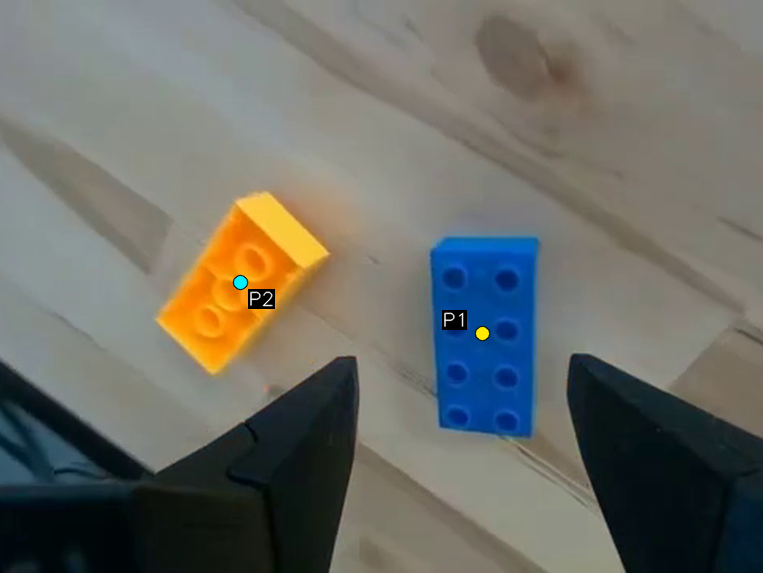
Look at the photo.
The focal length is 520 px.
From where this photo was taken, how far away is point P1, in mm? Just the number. 159
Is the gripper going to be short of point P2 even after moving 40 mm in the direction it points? Yes
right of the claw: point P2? No
